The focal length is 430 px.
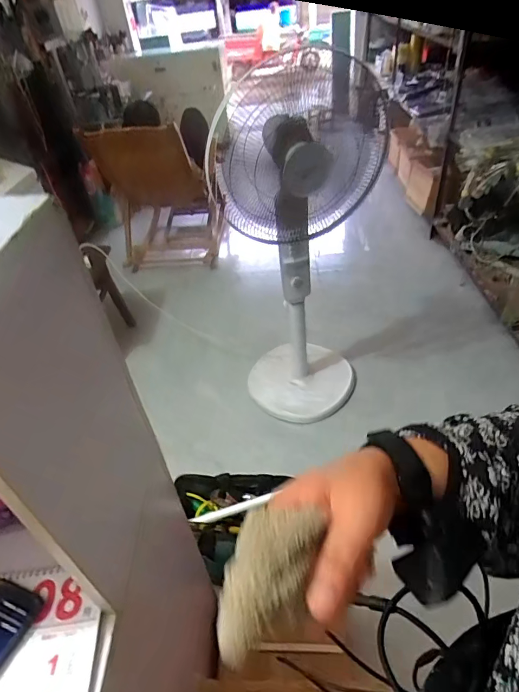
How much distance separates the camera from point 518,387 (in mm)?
1824

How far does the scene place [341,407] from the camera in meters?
1.796

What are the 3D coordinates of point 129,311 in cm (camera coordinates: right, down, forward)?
(-72.0, -19.1, 240.7)

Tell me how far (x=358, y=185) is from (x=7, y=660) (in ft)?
3.910

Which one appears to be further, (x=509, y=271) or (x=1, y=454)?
(x=509, y=271)

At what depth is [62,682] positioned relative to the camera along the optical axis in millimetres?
451

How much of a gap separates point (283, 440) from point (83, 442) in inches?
34.76

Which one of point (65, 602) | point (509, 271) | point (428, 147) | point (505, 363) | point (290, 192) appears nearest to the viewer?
point (65, 602)

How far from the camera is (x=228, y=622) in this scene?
18.8 cm

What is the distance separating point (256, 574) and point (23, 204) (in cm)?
43.1

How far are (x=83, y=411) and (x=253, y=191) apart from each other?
705mm

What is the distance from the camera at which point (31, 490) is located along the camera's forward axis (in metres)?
0.898

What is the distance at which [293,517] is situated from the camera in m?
0.225

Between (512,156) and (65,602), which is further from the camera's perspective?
(512,156)

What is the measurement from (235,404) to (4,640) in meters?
1.286

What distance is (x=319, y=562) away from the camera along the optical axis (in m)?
0.216

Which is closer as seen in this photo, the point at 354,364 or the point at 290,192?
the point at 290,192

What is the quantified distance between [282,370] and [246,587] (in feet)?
5.483

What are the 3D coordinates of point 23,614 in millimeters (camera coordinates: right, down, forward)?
(-270, 307, 496)

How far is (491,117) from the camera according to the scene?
2.029 meters

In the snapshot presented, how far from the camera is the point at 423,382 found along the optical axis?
1.850m

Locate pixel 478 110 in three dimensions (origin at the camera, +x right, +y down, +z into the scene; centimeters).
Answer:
(103.4, -111.6, 205.0)

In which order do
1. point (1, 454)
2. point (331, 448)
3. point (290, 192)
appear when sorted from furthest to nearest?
point (331, 448)
point (290, 192)
point (1, 454)
